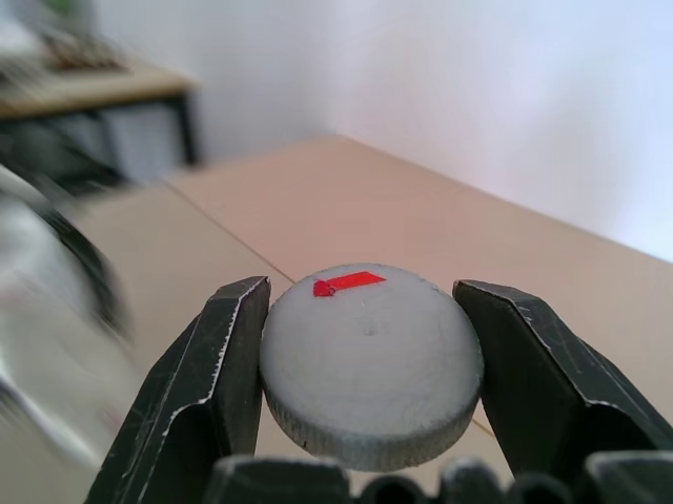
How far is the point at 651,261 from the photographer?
1.549ft

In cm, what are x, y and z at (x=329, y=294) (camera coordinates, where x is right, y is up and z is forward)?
(0.0, -1.0, 9.5)

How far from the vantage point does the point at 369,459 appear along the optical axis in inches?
2.73

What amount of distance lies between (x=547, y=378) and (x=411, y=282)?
4.0cm

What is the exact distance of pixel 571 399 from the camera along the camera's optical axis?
0.194ft

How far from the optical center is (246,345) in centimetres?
7.6

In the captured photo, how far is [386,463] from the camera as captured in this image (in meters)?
0.070

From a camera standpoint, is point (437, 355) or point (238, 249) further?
point (238, 249)

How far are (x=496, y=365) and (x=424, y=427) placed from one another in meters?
0.020

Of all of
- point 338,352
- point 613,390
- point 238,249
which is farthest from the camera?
point 238,249

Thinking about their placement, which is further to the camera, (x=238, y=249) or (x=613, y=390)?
(x=238, y=249)

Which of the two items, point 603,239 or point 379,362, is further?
point 603,239

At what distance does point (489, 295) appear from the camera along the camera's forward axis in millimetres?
84

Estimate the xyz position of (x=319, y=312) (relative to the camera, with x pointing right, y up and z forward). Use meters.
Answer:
(-0.003, -0.013, 0.091)

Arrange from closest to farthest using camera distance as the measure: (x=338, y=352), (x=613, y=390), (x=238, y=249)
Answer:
1. (x=613, y=390)
2. (x=338, y=352)
3. (x=238, y=249)

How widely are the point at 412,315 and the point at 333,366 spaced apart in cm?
2.2

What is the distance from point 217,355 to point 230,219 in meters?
0.483

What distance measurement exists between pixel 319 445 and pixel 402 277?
44 millimetres

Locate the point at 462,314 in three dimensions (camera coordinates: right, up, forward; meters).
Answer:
(0.029, -0.014, 0.091)

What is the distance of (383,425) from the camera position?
0.070m

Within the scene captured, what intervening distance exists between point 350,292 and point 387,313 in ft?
0.034

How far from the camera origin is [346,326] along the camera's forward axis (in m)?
0.087

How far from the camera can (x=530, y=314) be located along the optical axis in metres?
0.072
